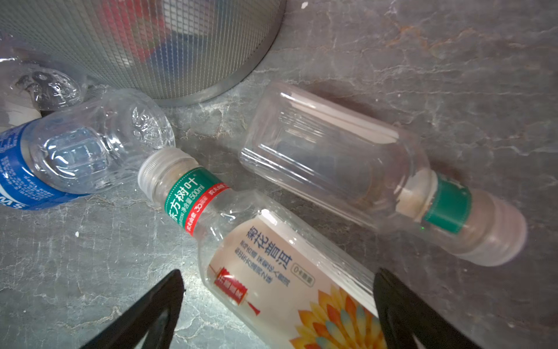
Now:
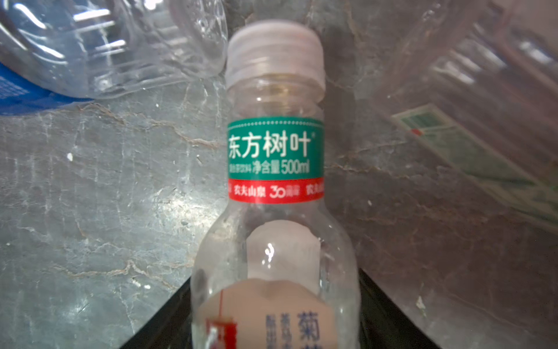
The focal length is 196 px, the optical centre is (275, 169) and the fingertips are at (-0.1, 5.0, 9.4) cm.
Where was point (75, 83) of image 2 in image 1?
[81, 186]
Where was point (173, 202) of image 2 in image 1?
[145, 254]
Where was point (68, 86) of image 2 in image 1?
[77, 188]
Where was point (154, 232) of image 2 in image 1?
[132, 280]
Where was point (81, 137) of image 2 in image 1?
[86, 219]
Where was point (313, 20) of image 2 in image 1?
[223, 127]
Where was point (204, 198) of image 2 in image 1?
[166, 247]
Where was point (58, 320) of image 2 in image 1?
out of view
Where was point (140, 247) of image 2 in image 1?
[122, 294]
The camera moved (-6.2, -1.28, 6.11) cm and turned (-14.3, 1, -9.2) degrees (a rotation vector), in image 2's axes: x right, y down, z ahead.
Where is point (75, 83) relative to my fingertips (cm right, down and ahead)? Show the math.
Match in image 1: (81, 186)
Lens distortion: small, but non-square pixels can throw off triangulation
Estimated depth: about 8.4 cm
Right of the camera: about -8.7 cm
Down from the camera: about -3.5 cm
Offset = (right, down, depth) - fingertips = (-8.7, -3.5, 8.4) - (-0.1, 5.0, 9.4) = (-8.6, -8.5, -1.0) cm
Between the fingers? no
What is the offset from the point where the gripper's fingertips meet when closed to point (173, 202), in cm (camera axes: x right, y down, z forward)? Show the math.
Match in image 1: (145, 254)
Lens distortion: small
Corrected for the turn = (145, 254) rotated by (14.3, -1, 9.2) degrees = (140, 181)
Shift in x = 140 - 173 = -33 px
Pixels from centre = 140 - 275 = -135 px
Depth = (focal length * move right - pixels from centre * move ahead) / shift = (196 * (-6.2) - (-135) * 6.11) / (-33) = (-1215.2 - (-824.85)) / (-33) = -390.35 / (-33) = 11.8 cm
Right of the camera = (x - centre x) * depth / focal length = (173 - 275) * 11.8 / 196 = -6.1 cm
Down from the camera = (y - centre y) * depth / focal length = (202 - 169) * 11.8 / 196 = 2.0 cm
Offset = (right, down, depth) - fingertips = (-6.1, 2.0, 11.8) - (-0.1, 5.0, 9.4) = (-6.0, -3.0, 2.4) cm
Between the fingers? no
